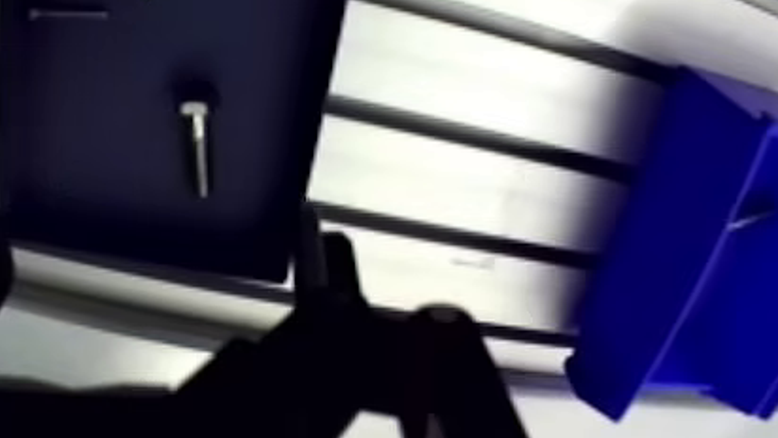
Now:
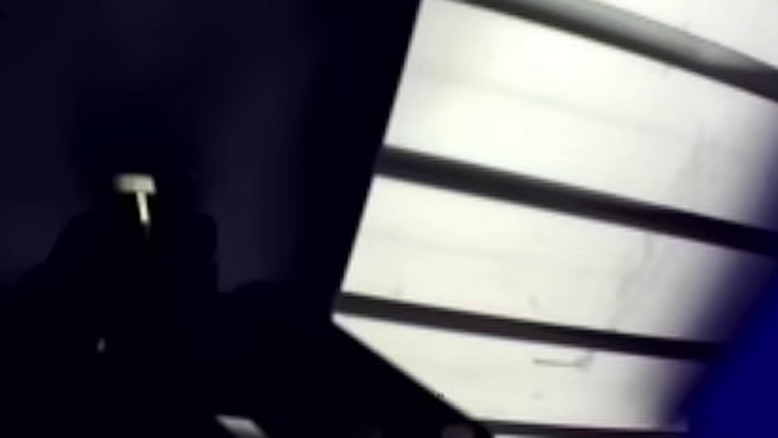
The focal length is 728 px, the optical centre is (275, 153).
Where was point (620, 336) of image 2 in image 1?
[512, 242]
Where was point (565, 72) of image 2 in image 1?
[449, 48]
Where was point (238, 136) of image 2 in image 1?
[250, 88]
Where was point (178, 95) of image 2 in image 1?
[215, 61]
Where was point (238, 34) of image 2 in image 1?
[252, 25]
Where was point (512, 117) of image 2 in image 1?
[417, 77]
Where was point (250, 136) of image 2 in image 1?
[257, 88]
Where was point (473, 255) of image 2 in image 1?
[400, 174]
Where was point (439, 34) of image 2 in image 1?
[369, 25]
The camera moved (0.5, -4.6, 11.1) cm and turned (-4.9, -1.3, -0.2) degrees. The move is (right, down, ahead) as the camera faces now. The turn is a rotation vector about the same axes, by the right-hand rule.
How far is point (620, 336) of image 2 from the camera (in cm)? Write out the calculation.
Same point in image 1: (512, 242)
Lens distortion: too large to triangulate
Estimated depth ≈ 22.1 cm
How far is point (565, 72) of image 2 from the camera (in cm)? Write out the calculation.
Same point in image 1: (449, 48)
Lens distortion: too large to triangulate
Estimated depth ≈ 16.6 cm
